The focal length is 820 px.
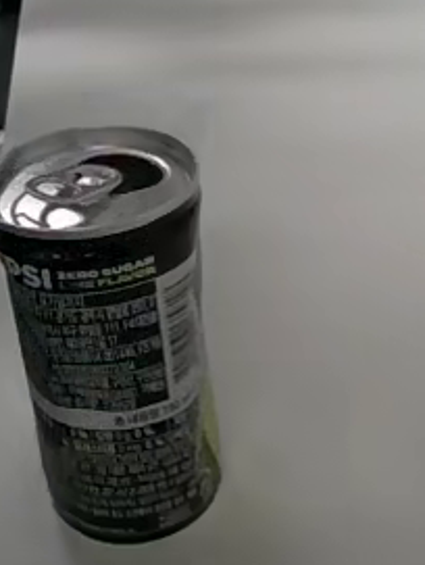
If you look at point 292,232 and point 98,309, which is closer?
point 98,309

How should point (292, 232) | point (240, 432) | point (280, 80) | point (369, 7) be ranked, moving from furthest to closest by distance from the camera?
point (369, 7) → point (280, 80) → point (292, 232) → point (240, 432)

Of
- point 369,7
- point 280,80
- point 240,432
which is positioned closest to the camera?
point 240,432

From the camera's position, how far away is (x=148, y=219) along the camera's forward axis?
0.17 meters

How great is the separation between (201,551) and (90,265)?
9.5cm

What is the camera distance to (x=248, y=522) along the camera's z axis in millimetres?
234

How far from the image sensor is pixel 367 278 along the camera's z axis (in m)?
0.33

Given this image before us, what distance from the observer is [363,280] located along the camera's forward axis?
1.063ft

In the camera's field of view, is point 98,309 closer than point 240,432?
Yes

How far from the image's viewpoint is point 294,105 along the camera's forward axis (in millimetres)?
465

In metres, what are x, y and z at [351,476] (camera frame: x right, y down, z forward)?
(0.040, 0.056, 0.246)

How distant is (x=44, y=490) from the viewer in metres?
0.25

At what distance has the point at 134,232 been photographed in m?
0.17

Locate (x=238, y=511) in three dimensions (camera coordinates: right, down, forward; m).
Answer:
(0.007, 0.064, 0.236)

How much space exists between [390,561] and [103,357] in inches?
3.82

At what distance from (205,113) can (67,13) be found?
0.24m

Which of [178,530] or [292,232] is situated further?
[292,232]

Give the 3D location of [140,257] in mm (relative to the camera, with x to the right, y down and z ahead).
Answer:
(-15, -6, 176)

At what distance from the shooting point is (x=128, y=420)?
0.654 ft

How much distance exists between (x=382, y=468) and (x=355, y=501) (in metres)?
0.01

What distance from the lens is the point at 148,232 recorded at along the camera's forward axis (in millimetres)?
175

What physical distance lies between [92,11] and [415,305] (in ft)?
1.43

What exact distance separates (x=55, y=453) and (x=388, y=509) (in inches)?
3.71
